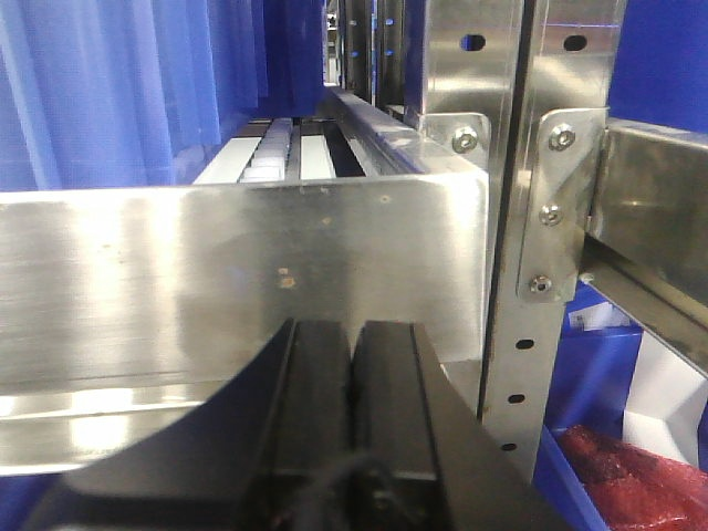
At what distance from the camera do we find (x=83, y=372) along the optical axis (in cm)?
18.9

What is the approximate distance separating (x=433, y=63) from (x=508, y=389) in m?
0.229

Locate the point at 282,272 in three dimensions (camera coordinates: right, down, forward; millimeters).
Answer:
(-21, 11, 191)

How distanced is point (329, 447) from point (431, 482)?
14 mm

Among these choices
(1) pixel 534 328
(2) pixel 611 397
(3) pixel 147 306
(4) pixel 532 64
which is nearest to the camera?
(3) pixel 147 306

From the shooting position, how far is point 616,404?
889mm

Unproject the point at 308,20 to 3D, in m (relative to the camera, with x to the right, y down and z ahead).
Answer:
(-0.035, -0.233, 0.580)

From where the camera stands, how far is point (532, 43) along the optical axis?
27.5cm

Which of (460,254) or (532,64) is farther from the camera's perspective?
(532,64)

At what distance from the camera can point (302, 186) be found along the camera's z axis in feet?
0.583

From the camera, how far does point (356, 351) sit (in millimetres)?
100

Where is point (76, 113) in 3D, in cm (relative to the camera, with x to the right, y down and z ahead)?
(-8.4, -4.1, 17.5)

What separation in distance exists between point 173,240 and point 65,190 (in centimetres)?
3.5

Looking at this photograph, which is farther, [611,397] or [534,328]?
[611,397]

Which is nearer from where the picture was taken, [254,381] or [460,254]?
[254,381]

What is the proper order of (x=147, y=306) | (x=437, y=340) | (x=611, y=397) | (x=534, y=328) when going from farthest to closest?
(x=611, y=397)
(x=534, y=328)
(x=437, y=340)
(x=147, y=306)

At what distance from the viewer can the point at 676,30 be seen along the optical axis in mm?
435

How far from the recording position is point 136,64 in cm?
19.9

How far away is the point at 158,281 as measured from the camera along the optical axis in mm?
167

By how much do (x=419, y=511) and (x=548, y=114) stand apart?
0.261 m

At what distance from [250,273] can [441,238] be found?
67mm

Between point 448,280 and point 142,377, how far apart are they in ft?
0.376

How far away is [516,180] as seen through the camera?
31.6 cm
